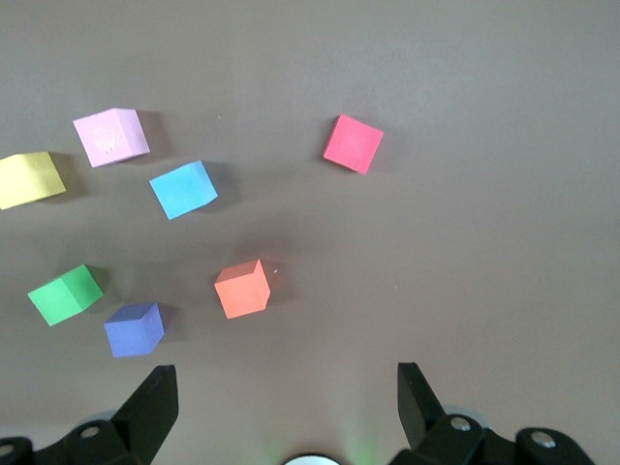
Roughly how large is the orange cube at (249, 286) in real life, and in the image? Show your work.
Physical size ≈ 7.5 cm
Opposite edges: (219, 295), (268, 282)
Size in pixels = √((268 − 219)² + (295 − 282)²) = 51 px
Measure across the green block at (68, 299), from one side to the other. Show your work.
Physical size ≈ 6.0 cm
Opposite edges: (57, 278), (76, 314)
Size in pixels = √((76 − 57)² + (314 − 278)²) = 41 px
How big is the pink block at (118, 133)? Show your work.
Physical size ≈ 7.7 cm
Opposite edges: (83, 145), (140, 127)
Size in pixels = √((140 − 83)² + (145 − 127)²) = 60 px
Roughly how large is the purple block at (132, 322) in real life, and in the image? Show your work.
Physical size ≈ 8.4 cm
Opposite edges: (129, 305), (140, 355)
Size in pixels = √((140 − 129)² + (355 − 305)²) = 51 px
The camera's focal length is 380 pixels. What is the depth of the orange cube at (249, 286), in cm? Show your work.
Distance from the camera = focal length × physical size / size in pixels = 380 × 7.5 / 51 = 55.9 cm
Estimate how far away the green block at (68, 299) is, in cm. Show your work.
Distance from the camera = focal length × physical size / size in pixels = 380 × 6.0 / 41 = 55.6 cm
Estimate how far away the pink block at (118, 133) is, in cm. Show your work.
Distance from the camera = focal length × physical size / size in pixels = 380 × 7.7 / 60 = 48.8 cm
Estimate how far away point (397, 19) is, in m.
0.501
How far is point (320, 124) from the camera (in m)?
0.540
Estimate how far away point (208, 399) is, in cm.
67.3
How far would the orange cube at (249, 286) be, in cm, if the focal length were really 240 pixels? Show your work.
Distance from the camera = focal length × physical size / size in pixels = 240 × 7.5 / 51 = 35.3 cm
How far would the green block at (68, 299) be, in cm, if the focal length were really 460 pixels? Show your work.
Distance from the camera = focal length × physical size / size in pixels = 460 × 6.0 / 41 = 67.3 cm
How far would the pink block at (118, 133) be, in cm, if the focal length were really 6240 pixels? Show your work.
Distance from the camera = focal length × physical size / size in pixels = 6240 × 7.7 / 60 = 800.8 cm
